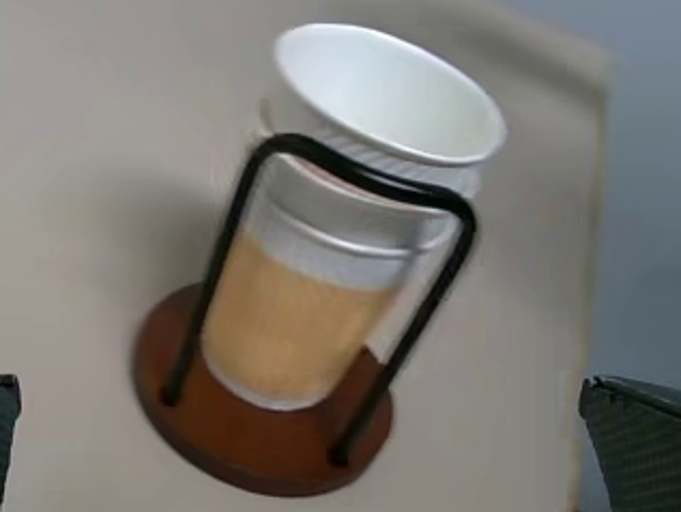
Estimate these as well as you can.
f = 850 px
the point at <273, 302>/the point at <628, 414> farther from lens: point at <273, 302>
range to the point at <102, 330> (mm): 312
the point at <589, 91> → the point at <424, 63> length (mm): 428
